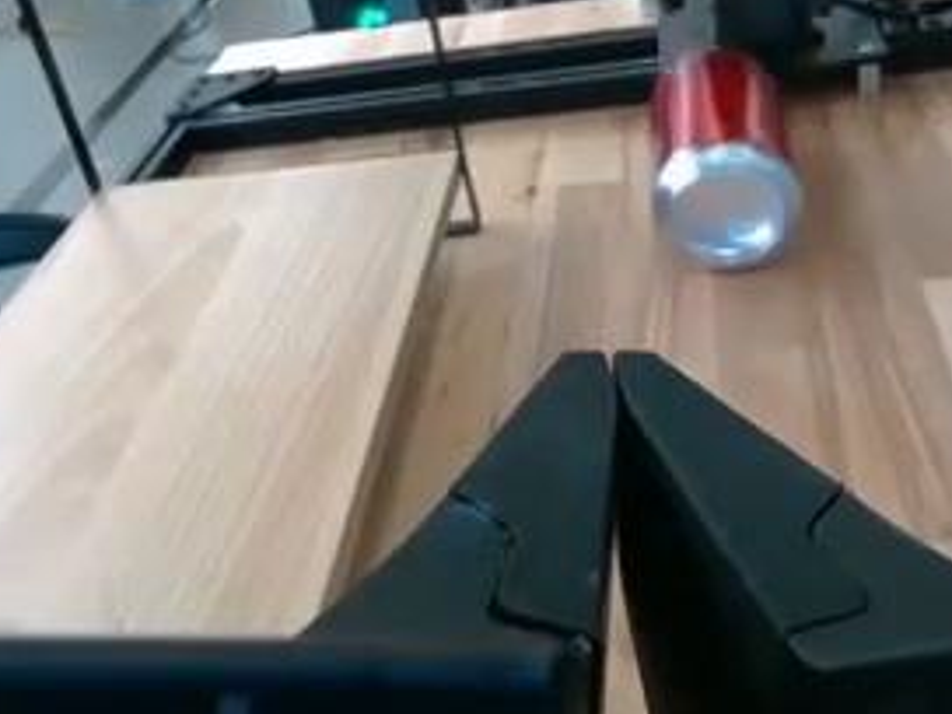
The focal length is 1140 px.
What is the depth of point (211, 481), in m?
0.386
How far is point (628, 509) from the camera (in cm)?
9.0
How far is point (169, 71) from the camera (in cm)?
329.9
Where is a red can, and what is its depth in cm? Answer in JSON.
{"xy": [726, 187], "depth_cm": 48.2}
